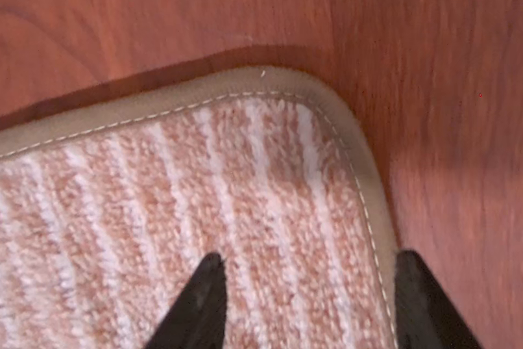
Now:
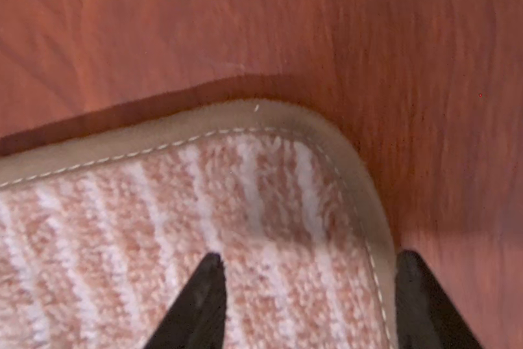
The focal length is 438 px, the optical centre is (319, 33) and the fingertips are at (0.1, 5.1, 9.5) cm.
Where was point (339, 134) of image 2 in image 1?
[336, 97]
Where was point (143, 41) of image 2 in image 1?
[161, 16]
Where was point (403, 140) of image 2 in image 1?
[393, 103]
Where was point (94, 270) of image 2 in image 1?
[116, 222]
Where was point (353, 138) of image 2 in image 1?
[349, 100]
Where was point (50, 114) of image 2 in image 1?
[78, 81]
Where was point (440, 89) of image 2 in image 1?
[427, 57]
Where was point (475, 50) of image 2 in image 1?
[457, 22]
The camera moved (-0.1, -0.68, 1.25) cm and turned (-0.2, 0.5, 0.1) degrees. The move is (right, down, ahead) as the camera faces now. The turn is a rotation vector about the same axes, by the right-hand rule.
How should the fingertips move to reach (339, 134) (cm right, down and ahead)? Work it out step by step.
Same point in image 1: (336, 97)
Lens distortion: small
Without the rotation = (336, 97) rotated by (0.2, -0.5, -0.1) degrees = (332, 95)
Parallax in y = 95 - 134 = -39 px
Pixels from centre = 95 - 33 = 62 px
Depth = (focal length * move down - pixels from centre * move ahead) / parallax = (438 * (-0.68) - 62 * 1.25) / (-39) = (-297.84 - 77.5) / (-39) = -375.34 / (-39) = 9.6 cm
Right of the camera = (x - centre x) * depth / focal length = (339 - 319) * 9.6 / 438 = 0.4 cm
Down from the camera = (y - centre y) * depth / focal length = (134 - 33) * 9.6 / 438 = 2.2 cm
From the fingertips = (right, down, depth) - fingertips = (0.4, 2.2, 9.6) - (0.1, 5.1, 9.5) = (0.3, -2.9, 0.1) cm
Between the fingers? no
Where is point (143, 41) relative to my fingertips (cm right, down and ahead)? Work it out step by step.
Same point in image 1: (161, 16)
Lens distortion: small
Without the rotation = (161, 16) rotated by (0.2, -0.5, -0.1) degrees = (157, 15)
Parallax in y = 15 - 41 = -26 px
Pixels from centre = 15 - 33 = -18 px
Depth = (focal length * move down - pixels from centre * move ahead) / parallax = (438 * (-0.68) - (-18) * 1.25) / (-26) = (-297.84 - (-22.5)) / (-26) = -275.34 / (-26) = 10.6 cm
Right of the camera = (x - centre x) * depth / focal length = (143 - 319) * 10.6 / 438 = -4.3 cm
Down from the camera = (y - centre y) * depth / focal length = (41 - 33) * 10.6 / 438 = 0.2 cm
From the fingertips = (right, down, depth) - fingertips = (-4.3, 0.2, 10.6) - (0.1, 5.1, 9.5) = (-4.4, -4.9, 1.1) cm
Between the fingers? no
